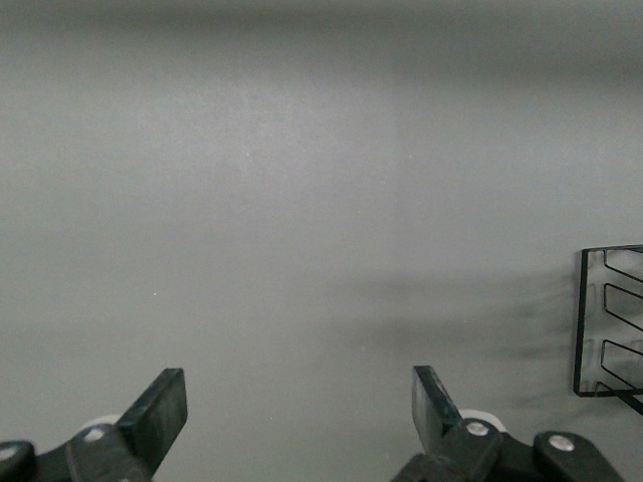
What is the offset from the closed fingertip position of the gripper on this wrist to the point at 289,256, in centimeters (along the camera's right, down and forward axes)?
(-4.1, -4.6, 41.0)

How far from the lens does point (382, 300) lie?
581mm

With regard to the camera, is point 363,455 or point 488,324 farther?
point 363,455

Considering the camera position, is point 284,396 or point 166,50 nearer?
point 166,50

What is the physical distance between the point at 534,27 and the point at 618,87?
14.2 centimetres

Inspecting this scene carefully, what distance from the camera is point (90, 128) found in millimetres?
553

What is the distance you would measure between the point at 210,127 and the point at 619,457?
31.55 inches

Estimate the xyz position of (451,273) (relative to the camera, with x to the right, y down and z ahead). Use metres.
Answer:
(0.187, 0.042, 0.572)

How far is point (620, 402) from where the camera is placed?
23.39 inches

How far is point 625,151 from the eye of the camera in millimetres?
540

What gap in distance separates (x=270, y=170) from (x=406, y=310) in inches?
11.30

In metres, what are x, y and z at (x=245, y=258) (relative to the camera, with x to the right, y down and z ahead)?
(-0.117, 0.020, 0.576)

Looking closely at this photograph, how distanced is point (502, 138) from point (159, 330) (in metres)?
0.580

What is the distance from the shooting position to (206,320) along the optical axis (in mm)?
592

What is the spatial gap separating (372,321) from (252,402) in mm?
228

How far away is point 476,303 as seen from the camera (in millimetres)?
578

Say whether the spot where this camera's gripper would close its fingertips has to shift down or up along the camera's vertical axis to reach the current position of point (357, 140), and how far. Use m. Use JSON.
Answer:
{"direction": "up", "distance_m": 0.210}

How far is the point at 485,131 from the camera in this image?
54.0 cm

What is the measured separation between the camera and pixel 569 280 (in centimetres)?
56.9

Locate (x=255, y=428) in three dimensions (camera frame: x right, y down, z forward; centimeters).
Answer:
(-11.0, 29.2, 61.7)

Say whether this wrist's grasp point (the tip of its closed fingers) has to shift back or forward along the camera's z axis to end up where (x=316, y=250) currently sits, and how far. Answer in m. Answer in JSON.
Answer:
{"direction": "forward", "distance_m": 0.407}

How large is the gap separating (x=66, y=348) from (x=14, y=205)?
231 millimetres

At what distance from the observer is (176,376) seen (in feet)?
0.476

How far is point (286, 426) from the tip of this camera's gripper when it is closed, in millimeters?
506

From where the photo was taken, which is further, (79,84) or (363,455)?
(363,455)
